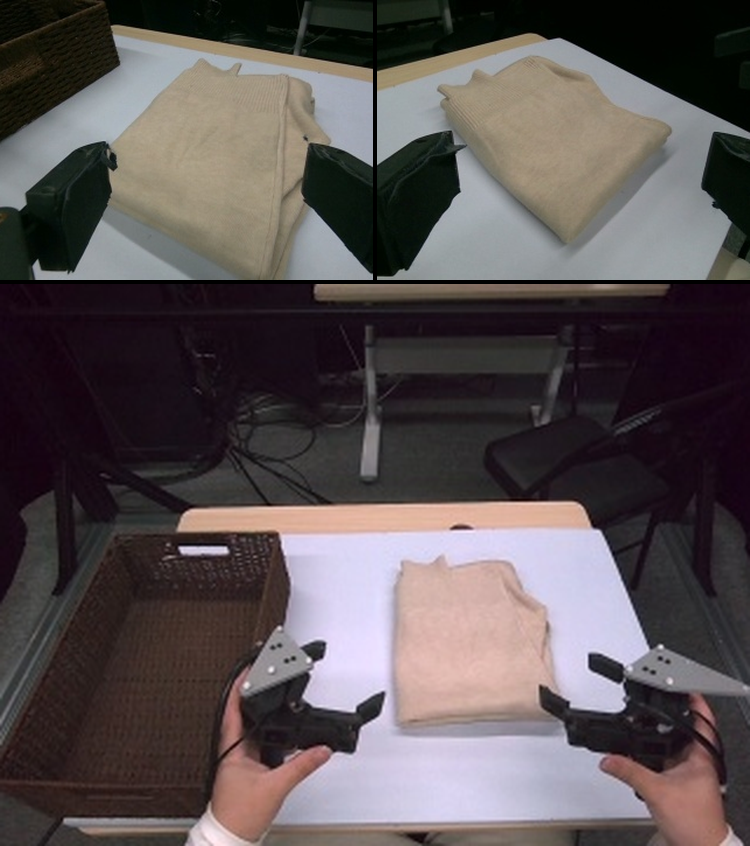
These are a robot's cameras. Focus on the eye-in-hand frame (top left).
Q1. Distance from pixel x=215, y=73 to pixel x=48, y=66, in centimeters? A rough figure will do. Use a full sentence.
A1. From pixel x=48, y=66 to pixel x=215, y=73 it is 26 cm.

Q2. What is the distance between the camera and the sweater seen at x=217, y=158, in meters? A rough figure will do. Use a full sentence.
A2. The distance between the lens and the sweater seen at x=217, y=158 is 0.27 m.

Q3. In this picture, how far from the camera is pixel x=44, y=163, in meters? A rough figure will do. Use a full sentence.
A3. The camera sees pixel x=44, y=163 at a depth of 0.34 m.

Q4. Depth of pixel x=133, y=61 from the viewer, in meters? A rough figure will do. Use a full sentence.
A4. The depth of pixel x=133, y=61 is 0.53 m.

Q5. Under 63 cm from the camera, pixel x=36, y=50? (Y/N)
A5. Y

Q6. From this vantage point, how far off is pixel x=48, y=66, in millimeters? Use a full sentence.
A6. From the viewpoint of this photo, pixel x=48, y=66 is 398 mm away.

